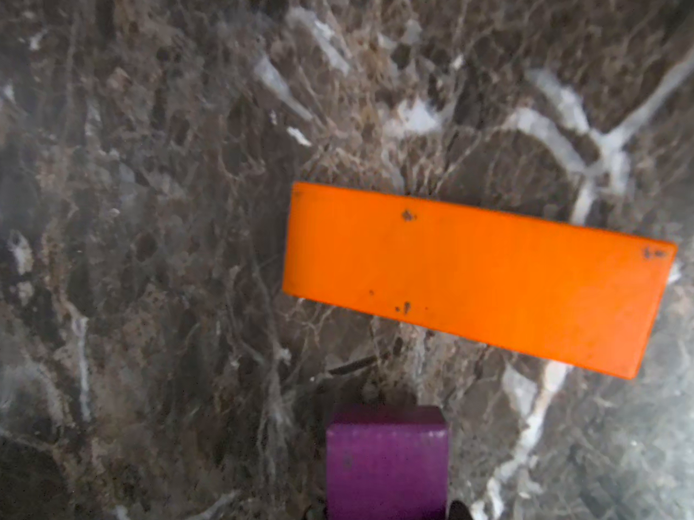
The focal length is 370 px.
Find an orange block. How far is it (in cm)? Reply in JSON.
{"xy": [524, 284], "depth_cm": 8.4}
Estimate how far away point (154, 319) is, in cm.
13.5
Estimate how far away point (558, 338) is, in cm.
8.4
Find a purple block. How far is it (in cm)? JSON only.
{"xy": [388, 446], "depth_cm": 8.4}
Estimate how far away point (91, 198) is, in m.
0.135
